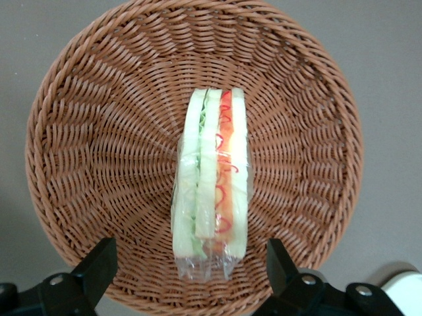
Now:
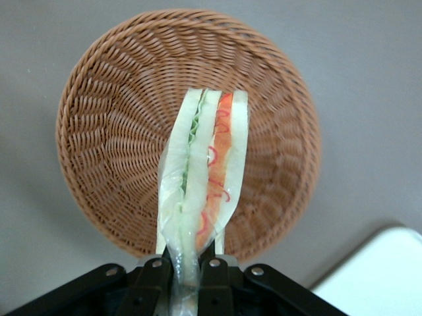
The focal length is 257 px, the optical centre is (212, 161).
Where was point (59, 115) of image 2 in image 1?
[40, 95]
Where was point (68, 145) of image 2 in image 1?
[44, 137]
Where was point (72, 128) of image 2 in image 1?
[54, 116]
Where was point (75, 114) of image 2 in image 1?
[62, 99]
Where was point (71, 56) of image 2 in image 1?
[64, 30]
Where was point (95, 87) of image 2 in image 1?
[97, 69]
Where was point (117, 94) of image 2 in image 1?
[119, 83]
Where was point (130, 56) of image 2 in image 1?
[148, 40]
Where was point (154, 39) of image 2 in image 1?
[185, 24]
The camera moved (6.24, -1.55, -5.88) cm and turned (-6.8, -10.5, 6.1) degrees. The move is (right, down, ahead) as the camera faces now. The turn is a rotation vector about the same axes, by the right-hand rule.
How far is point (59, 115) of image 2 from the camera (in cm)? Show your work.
Match in image 1: (40, 95)
Lens distortion: small
With the camera's turn undone = (40, 95) rotated by (6.8, 10.5, -6.1) degrees = (90, 85)
Disparity in x = 90 - 59 = 31 px
Pixels from centre = 90 - 212 = -122 px
Depth = (focal length * move right - pixels from centre * move ahead) / disparity = (257 * 6.24 - (-122) * (-5.88)) / 31 = (1603.68 - 717.36) / 31 = 886.32 / 31 = 28.6 cm
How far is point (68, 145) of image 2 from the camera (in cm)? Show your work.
Match in image 1: (44, 137)
Lens distortion: small
With the camera's turn undone = (44, 137) rotated by (6.8, 10.5, -6.1) degrees = (100, 124)
Disparity in x = 100 - 68 = 32 px
Pixels from centre = 100 - 212 = -112 px
Depth = (focal length * move right - pixels from centre * move ahead) / disparity = (257 * 6.24 - (-112) * (-5.88)) / 32 = (1603.68 - 658.56) / 32 = 945.12 / 32 = 29.5 cm
